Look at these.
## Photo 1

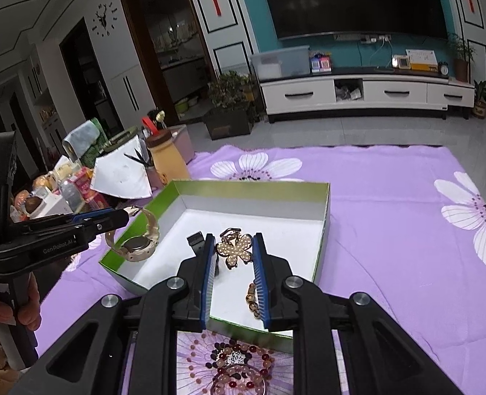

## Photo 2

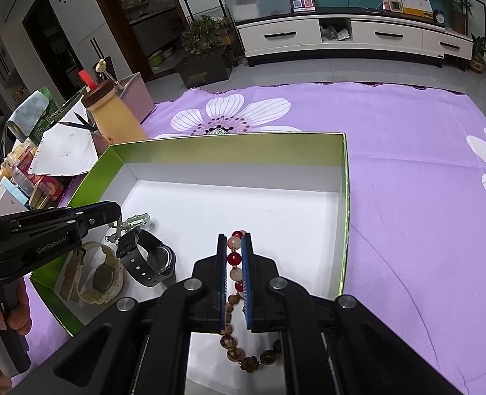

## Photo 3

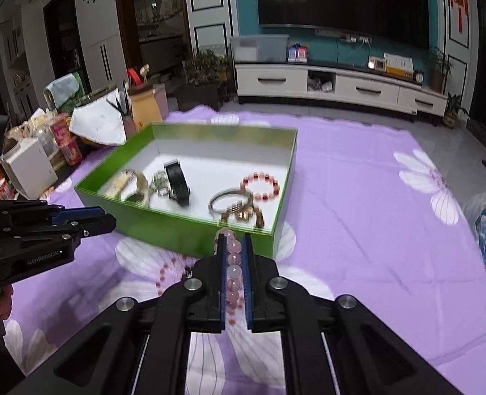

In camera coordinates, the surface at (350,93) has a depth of 156 cm.
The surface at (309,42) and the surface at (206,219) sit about 206 cm from each other.
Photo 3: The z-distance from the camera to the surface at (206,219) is 29 cm.
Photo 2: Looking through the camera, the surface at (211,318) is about 7 cm away.
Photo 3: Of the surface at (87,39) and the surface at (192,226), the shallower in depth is the surface at (192,226).
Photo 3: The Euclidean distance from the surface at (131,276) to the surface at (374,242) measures 30 cm.
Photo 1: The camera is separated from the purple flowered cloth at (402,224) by 27 cm.
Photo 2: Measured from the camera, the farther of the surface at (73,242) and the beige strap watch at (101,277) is the beige strap watch at (101,277).
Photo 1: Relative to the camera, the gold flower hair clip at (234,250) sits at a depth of 12 cm.
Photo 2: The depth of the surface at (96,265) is 23 cm.
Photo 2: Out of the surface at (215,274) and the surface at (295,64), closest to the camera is the surface at (215,274).
